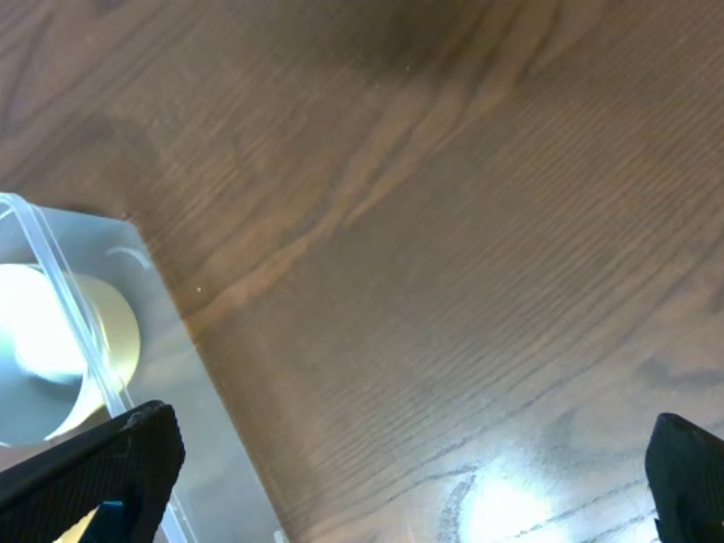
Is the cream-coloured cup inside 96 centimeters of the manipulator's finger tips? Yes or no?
Yes.
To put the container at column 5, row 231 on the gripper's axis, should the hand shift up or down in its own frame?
The gripper should go down.
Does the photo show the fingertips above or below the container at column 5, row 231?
In the photo, the fingertips are below the container at column 5, row 231.
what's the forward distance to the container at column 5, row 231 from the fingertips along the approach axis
It's 21 centimeters.
